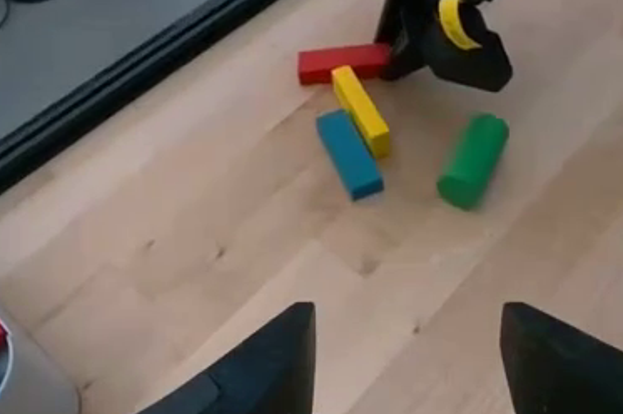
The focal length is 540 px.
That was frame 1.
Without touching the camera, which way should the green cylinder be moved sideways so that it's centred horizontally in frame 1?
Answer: Left
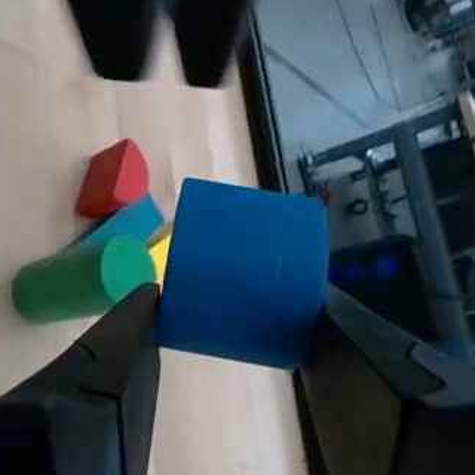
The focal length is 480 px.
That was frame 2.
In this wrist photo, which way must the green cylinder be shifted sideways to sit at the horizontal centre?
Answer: Right
